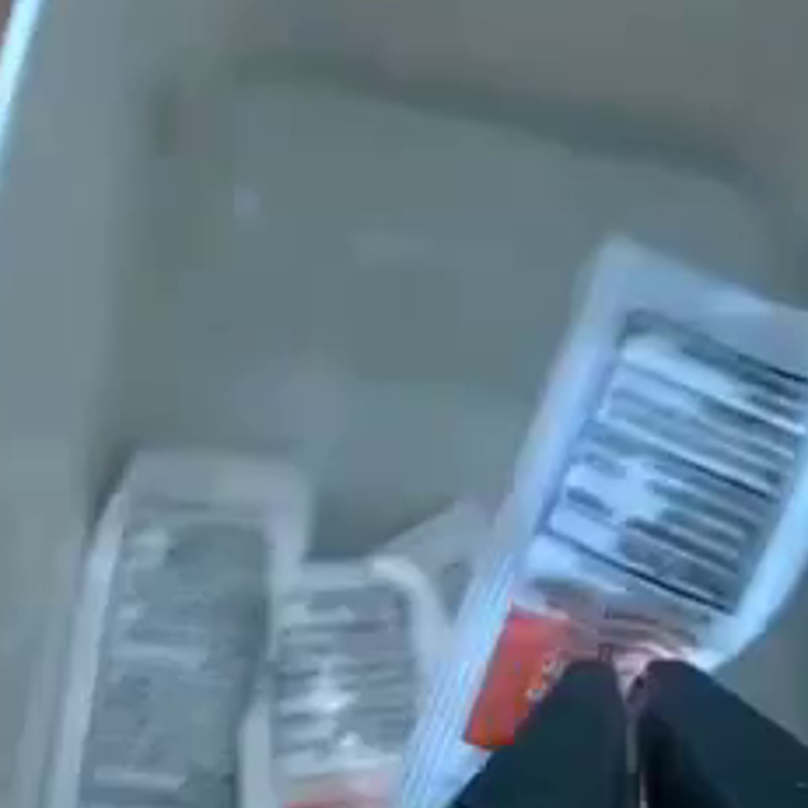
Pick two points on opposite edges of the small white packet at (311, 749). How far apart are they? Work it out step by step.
True size ≈ 2.4 cm
Endpoints: (243, 739), (398, 763)
Size in the image = √((398 − 243)² + (763 − 739)²) = 157 px
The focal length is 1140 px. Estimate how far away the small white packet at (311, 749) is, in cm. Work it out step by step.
Distance = focal length × true size ÷ size in the image = 1140 × 2.4 ÷ 157 = 17.4 cm
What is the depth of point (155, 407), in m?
0.19
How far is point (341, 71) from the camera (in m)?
0.21
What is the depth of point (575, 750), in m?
0.08
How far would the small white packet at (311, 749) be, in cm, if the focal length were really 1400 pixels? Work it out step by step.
Distance = focal length × true size ÷ size in the image = 1400 × 2.4 ÷ 157 = 21.4 cm
